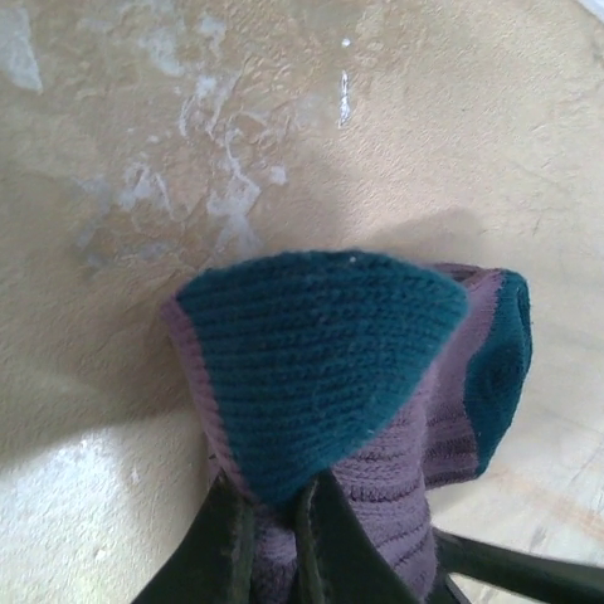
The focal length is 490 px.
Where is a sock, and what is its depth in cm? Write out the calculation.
Pixel: (307, 349)
Opposite edges: (202, 421), (406, 263)
Size in the image = sqrt((406 - 202)**2 + (421 - 263)**2) = 258 px
Physical size ~ 4.8 cm
Depth = focal length * physical size / size in the image = 490 * 4.8 / 258 = 9.1 cm
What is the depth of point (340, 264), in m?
0.087
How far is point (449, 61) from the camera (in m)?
0.135
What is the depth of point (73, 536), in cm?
10.2
